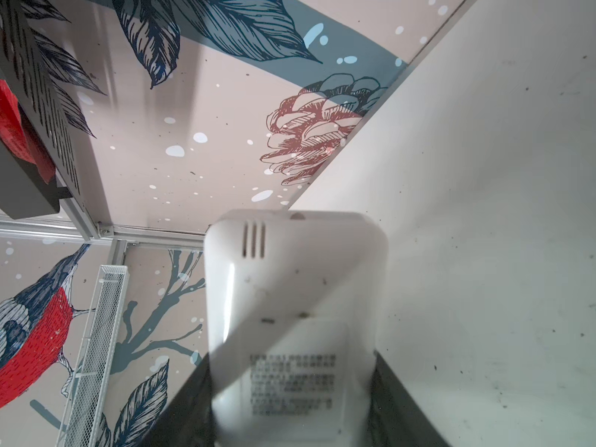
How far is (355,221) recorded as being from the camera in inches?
2.83

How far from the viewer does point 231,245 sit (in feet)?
0.221

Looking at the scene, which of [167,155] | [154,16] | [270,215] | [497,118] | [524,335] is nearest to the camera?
[270,215]

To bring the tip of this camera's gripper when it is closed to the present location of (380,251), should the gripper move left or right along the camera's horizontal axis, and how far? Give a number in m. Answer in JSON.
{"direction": "right", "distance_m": 0.026}

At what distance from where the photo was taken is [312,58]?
0.311m

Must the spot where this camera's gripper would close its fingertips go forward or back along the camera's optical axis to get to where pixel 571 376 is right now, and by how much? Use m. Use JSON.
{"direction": "forward", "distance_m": 0.056}

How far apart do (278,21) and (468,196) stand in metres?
0.257

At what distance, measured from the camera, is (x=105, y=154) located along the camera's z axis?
437mm

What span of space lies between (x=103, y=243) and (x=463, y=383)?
2.581ft

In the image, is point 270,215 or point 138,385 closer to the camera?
point 270,215

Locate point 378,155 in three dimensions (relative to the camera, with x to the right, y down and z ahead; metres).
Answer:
(0.101, -0.079, 0.317)

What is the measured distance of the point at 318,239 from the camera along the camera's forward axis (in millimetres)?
68

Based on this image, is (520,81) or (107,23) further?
(107,23)

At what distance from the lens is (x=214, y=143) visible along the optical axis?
430mm

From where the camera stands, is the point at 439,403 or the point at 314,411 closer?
the point at 314,411

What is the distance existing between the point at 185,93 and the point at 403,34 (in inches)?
11.30

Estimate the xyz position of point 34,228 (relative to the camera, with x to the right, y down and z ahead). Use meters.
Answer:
(-0.632, 0.011, 0.588)

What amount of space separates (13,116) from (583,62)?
0.375 meters

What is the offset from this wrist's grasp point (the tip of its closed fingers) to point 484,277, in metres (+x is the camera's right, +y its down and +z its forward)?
(0.146, -0.010, 0.102)

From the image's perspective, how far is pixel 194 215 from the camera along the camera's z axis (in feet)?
2.115

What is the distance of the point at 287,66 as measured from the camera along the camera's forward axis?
0.319 m

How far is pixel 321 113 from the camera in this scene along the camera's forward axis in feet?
1.255

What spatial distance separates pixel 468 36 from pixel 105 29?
372 mm

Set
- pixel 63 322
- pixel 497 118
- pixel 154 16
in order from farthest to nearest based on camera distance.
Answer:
1. pixel 63 322
2. pixel 154 16
3. pixel 497 118

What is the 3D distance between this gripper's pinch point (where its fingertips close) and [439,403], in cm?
19.7

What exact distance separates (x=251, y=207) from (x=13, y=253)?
0.560 meters

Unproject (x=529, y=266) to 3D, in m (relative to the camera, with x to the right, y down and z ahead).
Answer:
(0.157, 0.027, 0.174)
